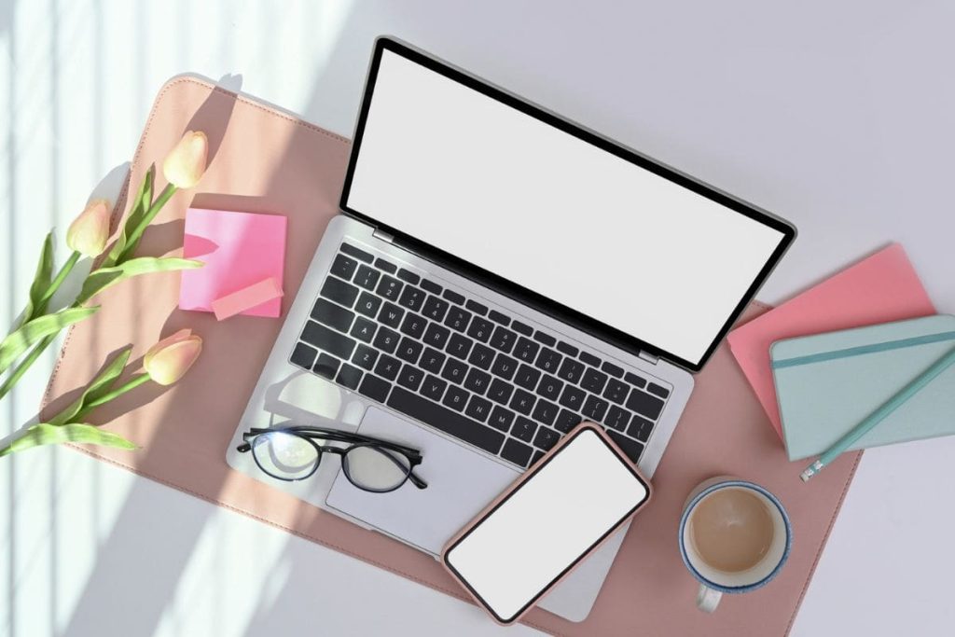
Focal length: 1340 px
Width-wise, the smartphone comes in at 7.7 cm.
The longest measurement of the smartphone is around 15.3 cm.
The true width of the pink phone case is 7.6 cm.
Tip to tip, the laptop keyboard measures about 26.9 cm.
